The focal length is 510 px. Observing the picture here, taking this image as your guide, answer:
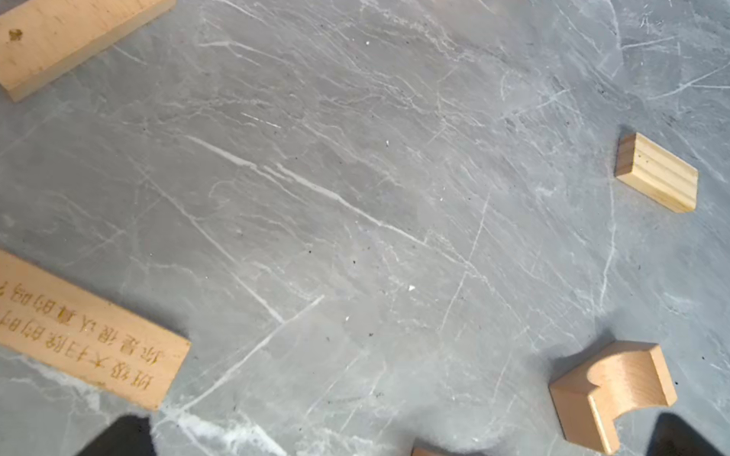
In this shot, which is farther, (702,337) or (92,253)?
(702,337)

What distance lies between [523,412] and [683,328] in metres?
0.139

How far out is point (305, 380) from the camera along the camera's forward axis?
0.240 metres

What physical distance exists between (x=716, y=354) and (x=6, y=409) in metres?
0.388

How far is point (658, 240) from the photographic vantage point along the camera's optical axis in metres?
0.335

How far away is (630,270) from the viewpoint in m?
0.322

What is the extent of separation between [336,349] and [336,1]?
0.164 m

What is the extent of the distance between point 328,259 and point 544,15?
8.31 inches

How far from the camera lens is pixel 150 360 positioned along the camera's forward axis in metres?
0.205

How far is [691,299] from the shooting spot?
339 mm

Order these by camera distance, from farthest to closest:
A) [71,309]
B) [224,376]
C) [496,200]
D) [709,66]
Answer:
[709,66], [496,200], [224,376], [71,309]

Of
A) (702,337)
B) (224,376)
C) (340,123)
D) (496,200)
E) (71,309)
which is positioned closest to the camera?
(71,309)

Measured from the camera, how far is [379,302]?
256 mm

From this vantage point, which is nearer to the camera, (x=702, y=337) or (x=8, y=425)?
(x=8, y=425)

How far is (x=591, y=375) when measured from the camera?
282 millimetres

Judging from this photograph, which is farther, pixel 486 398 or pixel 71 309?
pixel 486 398

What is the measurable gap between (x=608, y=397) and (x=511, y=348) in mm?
57

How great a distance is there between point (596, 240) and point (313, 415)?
0.637 feet

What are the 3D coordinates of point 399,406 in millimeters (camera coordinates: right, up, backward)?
(17, -77, -256)

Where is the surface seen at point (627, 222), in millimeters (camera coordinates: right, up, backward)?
(171, 4, -326)

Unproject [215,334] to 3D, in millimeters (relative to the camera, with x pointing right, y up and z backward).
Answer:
(-61, -40, -228)

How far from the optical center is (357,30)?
0.266 metres

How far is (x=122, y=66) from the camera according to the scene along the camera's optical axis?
0.732 feet
